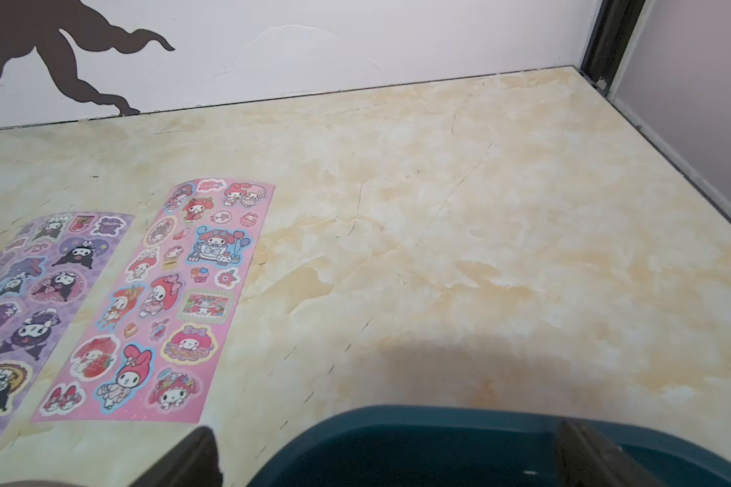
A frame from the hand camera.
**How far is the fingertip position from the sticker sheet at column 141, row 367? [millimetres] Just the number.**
167

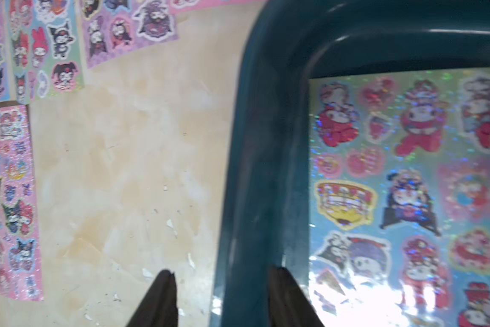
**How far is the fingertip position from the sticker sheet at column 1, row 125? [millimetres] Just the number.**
284

